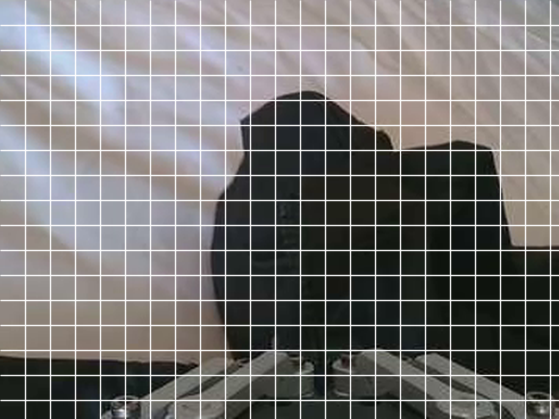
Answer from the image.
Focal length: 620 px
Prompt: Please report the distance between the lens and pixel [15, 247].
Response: 10.2 in

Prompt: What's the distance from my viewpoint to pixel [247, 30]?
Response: 19.6 in

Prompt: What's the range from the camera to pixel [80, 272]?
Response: 10.6 in

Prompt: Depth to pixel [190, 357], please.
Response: 10.7 in

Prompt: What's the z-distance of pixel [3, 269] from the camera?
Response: 9.8 in

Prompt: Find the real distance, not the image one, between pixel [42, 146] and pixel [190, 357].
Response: 5.1 in

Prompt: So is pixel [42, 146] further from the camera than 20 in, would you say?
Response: no

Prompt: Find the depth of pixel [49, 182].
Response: 11.6 in

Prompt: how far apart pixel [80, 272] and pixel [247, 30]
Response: 11.5 in

